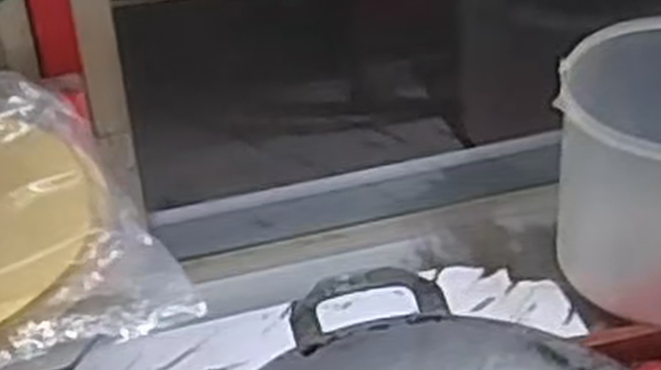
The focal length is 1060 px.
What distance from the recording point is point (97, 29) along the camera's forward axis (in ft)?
2.589

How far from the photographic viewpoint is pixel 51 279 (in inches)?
21.90

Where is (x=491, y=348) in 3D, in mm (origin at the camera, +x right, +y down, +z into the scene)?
(105, 108, 708)

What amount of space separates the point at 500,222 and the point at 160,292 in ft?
1.645

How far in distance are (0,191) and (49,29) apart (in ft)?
0.659

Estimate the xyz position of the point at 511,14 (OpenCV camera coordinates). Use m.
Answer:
(0.171, -0.162, 1.040)

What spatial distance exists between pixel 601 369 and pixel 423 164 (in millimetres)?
430

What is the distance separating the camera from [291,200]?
1045mm

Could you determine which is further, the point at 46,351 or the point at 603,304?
the point at 603,304

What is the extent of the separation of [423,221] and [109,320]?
0.504 metres

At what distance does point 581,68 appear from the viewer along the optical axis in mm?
963

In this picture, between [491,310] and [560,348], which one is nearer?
[560,348]

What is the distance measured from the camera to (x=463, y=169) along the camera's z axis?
42.72 inches

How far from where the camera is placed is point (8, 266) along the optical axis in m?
0.552

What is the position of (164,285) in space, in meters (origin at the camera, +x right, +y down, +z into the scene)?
(-0.094, 0.057, 0.592)

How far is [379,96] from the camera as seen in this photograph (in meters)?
1.215

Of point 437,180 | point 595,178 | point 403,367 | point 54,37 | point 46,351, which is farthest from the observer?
point 437,180

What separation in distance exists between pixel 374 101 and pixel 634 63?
341mm

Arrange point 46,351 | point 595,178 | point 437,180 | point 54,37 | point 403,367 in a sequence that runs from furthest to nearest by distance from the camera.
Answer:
point 437,180 → point 595,178 → point 54,37 → point 403,367 → point 46,351

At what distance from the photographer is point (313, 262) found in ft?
3.214

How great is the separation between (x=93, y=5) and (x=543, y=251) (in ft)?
1.525

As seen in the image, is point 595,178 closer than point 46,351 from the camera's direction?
No

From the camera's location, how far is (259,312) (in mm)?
945
